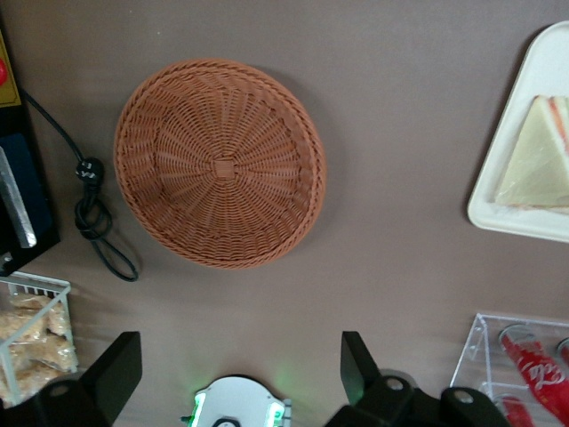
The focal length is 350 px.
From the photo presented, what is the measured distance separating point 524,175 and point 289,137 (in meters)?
0.32

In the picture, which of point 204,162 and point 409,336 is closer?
point 204,162

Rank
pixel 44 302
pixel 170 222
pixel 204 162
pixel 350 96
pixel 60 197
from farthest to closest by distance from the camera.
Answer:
pixel 44 302 → pixel 60 197 → pixel 170 222 → pixel 204 162 → pixel 350 96

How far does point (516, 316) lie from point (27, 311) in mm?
854

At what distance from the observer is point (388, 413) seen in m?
0.09

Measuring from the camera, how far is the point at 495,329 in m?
0.58

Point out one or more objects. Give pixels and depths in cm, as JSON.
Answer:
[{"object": "plug", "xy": [90, 170], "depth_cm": 51.9}]

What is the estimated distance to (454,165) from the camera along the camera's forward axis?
1.572 ft

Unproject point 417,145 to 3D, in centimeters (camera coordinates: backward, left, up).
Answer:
(-47.4, -18.0, 10.0)

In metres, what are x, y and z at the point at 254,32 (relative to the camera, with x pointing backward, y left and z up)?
(-0.438, 0.041, 0.237)

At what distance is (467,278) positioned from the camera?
0.55 meters

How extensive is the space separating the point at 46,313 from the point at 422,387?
71.4cm

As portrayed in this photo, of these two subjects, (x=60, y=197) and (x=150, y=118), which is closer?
(x=150, y=118)

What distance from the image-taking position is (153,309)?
25.71 inches

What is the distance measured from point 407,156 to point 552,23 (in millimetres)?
213

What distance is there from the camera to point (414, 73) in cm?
43.7

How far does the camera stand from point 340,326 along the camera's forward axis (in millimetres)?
618

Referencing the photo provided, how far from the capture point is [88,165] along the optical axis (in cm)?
51.8
